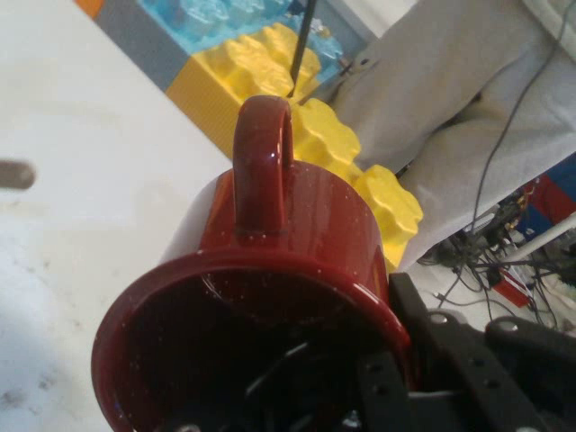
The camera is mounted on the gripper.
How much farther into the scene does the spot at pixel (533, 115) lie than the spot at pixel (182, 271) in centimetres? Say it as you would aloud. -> Seventy-three centimetres.
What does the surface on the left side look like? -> It is a flat, whitish surface with some dark marks and smudges on it.
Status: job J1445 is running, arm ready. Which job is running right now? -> Job J1445.
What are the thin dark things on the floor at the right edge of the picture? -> They look like a tangle of black cables.
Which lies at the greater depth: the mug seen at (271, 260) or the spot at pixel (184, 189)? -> The spot at pixel (184, 189).
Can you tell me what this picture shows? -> A shiny dark red mug is seen close up by a black gripper beside a white surface, with yellow and blue bumpy pieces, someone in light trousers and a tangle of cables behind it.
